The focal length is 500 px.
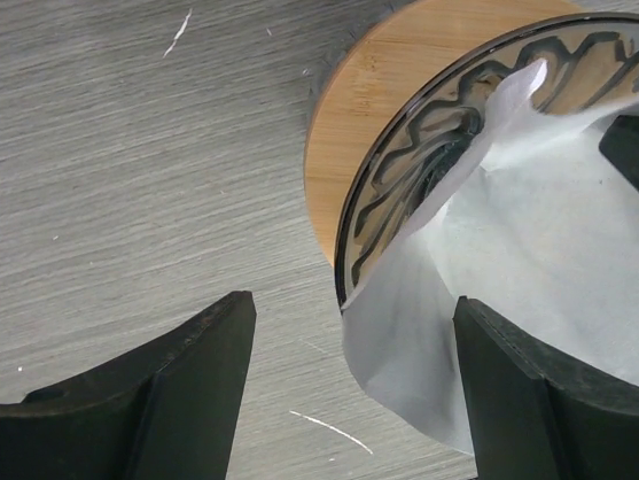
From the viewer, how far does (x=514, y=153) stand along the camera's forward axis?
0.131 meters

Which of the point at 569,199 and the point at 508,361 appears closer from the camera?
the point at 508,361

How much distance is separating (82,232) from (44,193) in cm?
2.7

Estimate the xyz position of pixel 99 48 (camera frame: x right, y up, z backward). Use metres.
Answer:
(-0.101, 0.088, -0.238)

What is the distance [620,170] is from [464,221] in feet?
0.144

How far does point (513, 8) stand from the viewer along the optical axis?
0.144 meters

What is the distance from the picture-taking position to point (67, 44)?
236 millimetres

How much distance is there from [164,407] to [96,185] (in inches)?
8.31

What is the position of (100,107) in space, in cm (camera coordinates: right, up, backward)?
(-10.5, 6.4, -24.9)

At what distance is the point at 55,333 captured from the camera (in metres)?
0.303

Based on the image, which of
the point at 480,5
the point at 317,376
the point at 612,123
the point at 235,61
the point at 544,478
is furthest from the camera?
the point at 317,376

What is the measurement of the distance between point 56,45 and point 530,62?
0.218 metres

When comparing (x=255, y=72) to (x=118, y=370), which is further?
(x=255, y=72)

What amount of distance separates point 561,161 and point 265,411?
277 millimetres

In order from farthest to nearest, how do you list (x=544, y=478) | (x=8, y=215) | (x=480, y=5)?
(x=8, y=215), (x=480, y=5), (x=544, y=478)

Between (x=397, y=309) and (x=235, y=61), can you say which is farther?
(x=235, y=61)

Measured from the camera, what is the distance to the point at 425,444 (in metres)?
0.377

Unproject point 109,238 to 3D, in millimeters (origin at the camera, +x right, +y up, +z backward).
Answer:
(-114, 1, -280)

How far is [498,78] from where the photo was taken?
0.103 meters

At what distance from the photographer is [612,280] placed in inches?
5.43

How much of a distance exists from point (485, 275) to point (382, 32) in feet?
0.259

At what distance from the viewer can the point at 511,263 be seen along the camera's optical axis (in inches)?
5.79

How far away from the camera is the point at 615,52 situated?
10.2 cm
